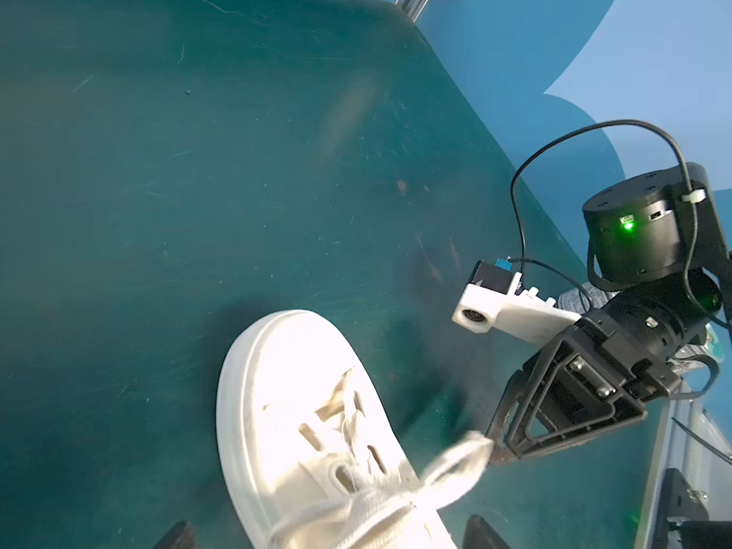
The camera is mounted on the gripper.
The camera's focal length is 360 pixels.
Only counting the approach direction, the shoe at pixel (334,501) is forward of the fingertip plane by 54 mm.
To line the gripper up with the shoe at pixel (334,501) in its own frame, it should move 3 mm to the right and 60 mm down.
